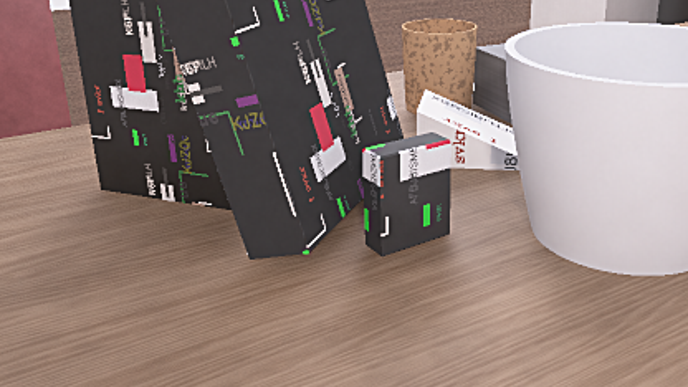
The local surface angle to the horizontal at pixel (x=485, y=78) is 90 deg.
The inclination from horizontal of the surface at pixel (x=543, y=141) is 80 deg.
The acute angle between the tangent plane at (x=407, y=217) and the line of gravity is 0 deg.
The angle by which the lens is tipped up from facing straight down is 66 deg.
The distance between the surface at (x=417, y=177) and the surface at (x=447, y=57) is 20.3 cm.
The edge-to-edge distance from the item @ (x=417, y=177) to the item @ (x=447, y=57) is 17.7 cm.
